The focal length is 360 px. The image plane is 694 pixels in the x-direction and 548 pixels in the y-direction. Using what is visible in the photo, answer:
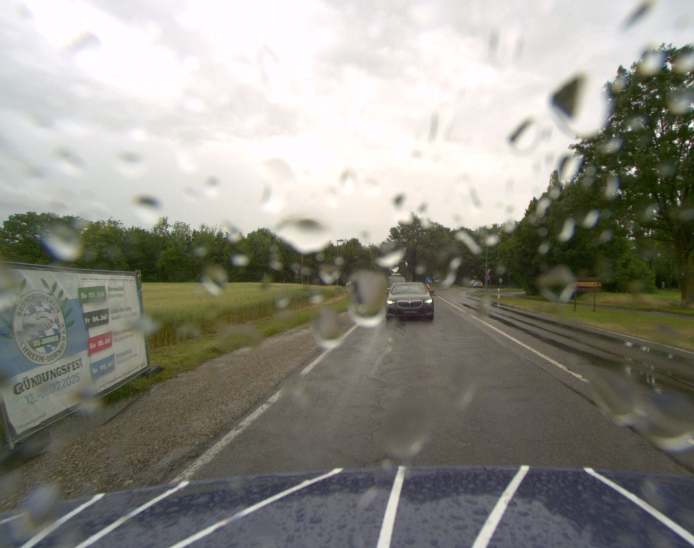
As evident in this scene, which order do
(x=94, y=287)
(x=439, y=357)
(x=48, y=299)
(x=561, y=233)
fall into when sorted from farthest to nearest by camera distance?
(x=561, y=233) > (x=439, y=357) > (x=94, y=287) > (x=48, y=299)

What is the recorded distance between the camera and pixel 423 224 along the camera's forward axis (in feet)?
189

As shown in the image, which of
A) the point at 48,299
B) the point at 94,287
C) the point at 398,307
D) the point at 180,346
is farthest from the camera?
the point at 398,307

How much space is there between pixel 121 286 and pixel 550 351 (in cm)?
867

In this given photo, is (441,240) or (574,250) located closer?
(574,250)

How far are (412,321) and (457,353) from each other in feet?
20.5

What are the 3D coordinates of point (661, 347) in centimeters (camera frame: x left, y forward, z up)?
(-793, 795, -184)

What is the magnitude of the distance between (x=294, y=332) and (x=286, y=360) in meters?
4.75

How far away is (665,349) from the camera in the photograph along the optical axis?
7.69m

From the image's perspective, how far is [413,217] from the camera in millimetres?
58434

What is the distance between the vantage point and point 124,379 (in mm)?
6430

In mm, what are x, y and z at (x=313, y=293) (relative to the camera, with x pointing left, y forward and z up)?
(2409, 29807, -1576)

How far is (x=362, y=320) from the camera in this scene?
49.5 ft

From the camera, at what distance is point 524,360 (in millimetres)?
6816

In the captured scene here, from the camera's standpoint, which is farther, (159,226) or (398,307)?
(159,226)

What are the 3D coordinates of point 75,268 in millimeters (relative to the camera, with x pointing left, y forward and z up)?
(56248, 87209, 906)

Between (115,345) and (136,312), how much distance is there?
1.00 metres

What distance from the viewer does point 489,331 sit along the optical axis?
36.1ft

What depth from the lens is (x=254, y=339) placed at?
11.2m

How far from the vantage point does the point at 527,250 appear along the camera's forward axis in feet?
101

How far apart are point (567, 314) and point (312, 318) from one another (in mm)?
12750

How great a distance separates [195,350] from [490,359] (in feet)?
25.3

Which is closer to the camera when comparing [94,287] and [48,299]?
[48,299]
